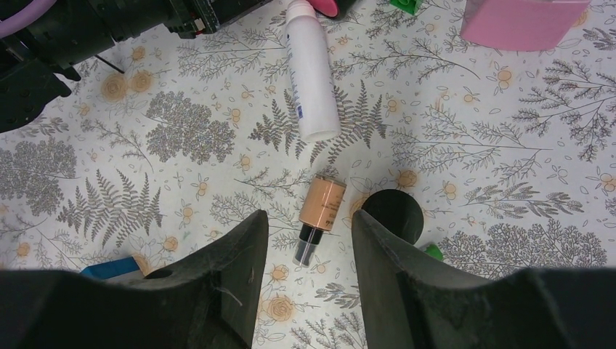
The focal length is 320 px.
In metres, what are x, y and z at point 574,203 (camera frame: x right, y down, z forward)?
(0.257, 0.024, 0.303)

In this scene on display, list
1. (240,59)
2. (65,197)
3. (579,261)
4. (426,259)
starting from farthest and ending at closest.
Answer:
(65,197)
(240,59)
(579,261)
(426,259)

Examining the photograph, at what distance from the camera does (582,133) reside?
307mm

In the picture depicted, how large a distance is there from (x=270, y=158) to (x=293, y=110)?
0.06 meters

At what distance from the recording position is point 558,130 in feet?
1.02

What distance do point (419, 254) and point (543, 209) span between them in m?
0.29

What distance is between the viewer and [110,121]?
41.0 centimetres

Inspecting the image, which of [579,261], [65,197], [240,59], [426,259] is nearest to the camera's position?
[426,259]

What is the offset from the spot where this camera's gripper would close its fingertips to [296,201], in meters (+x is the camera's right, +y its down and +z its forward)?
(-0.015, 0.008, 0.205)

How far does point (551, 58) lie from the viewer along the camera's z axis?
1.042 ft

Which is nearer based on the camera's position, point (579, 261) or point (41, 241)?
point (579, 261)

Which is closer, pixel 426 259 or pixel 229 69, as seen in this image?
pixel 426 259

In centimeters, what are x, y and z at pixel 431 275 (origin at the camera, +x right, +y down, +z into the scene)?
(2.8, 2.3, 7.3)

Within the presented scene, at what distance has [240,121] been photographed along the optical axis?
1.232 feet

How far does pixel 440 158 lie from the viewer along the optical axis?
330mm

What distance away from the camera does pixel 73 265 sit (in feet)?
1.32

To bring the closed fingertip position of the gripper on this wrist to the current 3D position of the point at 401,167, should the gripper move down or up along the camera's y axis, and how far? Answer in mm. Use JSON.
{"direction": "up", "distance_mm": 29}

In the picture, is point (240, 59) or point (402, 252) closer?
point (402, 252)

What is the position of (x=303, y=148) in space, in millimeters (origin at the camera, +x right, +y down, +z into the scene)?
(-9, -33, 358)

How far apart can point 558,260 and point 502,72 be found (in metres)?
0.20

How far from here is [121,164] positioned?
401 millimetres

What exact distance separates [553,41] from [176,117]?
42.0 centimetres

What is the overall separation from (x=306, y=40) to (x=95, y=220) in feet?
1.13

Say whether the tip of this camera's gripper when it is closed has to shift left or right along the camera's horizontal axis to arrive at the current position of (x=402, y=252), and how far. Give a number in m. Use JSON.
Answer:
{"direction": "right", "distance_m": 0.028}

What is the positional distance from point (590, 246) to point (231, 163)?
379 mm

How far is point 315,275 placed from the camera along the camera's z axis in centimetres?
34.4

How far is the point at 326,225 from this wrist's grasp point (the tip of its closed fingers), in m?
0.17
